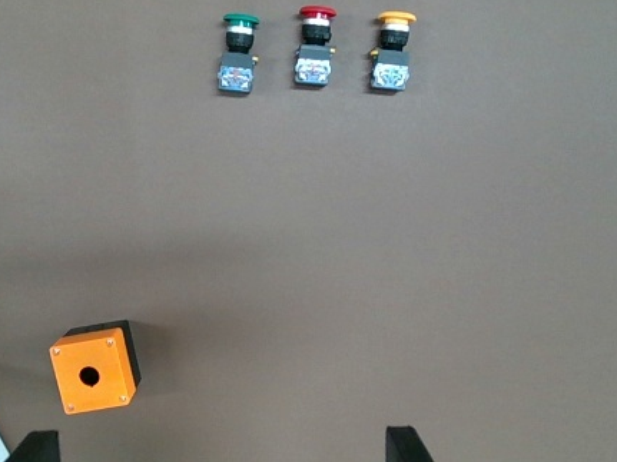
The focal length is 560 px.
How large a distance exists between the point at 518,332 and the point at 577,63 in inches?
12.08

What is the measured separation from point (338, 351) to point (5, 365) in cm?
39.5

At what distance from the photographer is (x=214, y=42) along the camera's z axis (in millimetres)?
591

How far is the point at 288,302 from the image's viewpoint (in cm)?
64.0

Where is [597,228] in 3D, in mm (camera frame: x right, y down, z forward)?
(326, -3, 656)

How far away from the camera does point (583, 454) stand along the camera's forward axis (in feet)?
2.293

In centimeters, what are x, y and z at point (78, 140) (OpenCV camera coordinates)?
(-25.5, -10.0, 59.4)

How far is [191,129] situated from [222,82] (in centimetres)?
6.5

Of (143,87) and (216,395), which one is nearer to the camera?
(143,87)

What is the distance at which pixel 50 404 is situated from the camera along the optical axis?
63.4 centimetres

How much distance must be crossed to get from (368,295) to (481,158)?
0.651 feet

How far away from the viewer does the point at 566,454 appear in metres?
0.697

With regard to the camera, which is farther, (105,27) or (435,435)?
(435,435)

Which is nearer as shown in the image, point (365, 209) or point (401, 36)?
point (401, 36)

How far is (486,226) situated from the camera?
0.645 meters

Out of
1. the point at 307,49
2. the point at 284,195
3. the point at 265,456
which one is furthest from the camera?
the point at 265,456

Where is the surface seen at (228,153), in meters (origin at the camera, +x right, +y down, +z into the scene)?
(-0.090, -0.086, 0.610)

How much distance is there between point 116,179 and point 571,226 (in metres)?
0.517

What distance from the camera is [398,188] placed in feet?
2.069

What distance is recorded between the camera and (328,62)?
22.78 inches

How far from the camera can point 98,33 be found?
0.579m

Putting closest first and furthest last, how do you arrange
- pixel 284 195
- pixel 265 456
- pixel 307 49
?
pixel 307 49 → pixel 284 195 → pixel 265 456

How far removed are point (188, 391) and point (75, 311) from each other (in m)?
0.163
